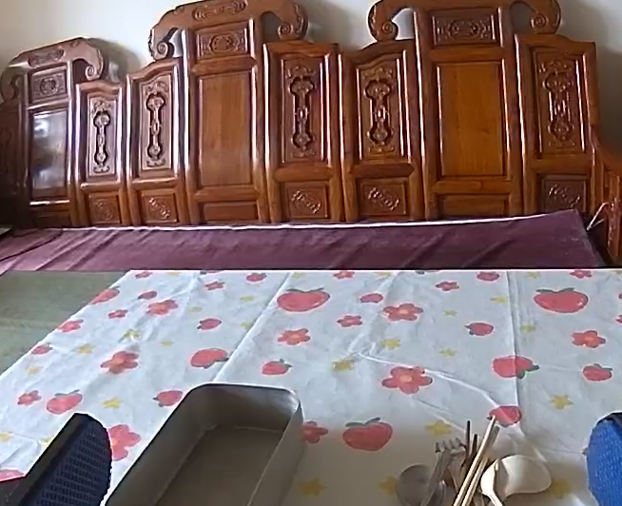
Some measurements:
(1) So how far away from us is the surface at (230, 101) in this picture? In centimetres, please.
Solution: 168.0 centimetres
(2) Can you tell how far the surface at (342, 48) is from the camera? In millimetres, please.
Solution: 1565 millimetres
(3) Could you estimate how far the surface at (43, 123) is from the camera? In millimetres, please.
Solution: 1917 millimetres
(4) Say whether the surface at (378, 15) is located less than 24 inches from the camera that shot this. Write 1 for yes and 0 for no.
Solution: 0
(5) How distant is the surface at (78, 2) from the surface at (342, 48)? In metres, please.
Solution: 0.976 metres
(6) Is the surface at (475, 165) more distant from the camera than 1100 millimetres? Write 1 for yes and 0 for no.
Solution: 1
